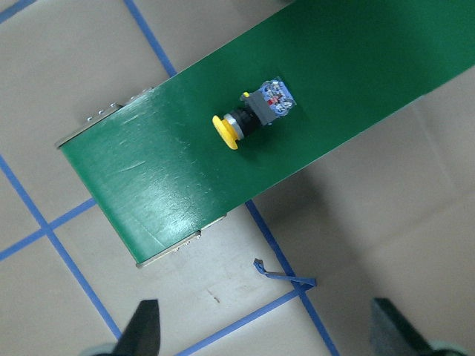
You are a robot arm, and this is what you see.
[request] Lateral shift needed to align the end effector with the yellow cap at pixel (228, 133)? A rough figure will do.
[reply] 0.02 metres to the left.
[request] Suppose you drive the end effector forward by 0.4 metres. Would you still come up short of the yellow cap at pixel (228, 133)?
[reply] no
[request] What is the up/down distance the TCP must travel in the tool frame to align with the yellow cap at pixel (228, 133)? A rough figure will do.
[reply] Nudge it 0.08 metres up.
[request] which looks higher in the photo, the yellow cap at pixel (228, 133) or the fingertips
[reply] The yellow cap at pixel (228, 133) is higher in the photo.
